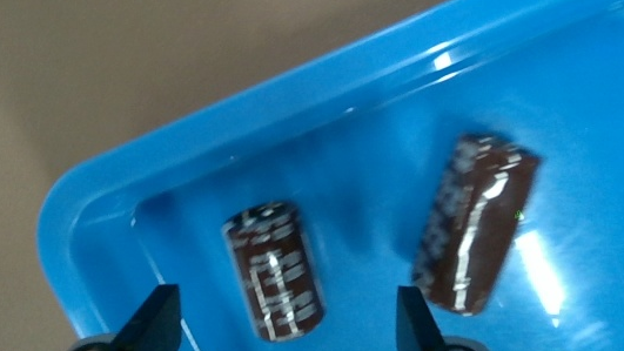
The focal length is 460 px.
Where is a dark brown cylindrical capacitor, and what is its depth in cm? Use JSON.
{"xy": [263, 235], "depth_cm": 16.3}
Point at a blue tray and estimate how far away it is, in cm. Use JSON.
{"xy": [562, 58], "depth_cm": 16.4}
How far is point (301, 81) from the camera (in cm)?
14.5
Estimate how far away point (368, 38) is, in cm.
14.2
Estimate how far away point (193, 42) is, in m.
0.182
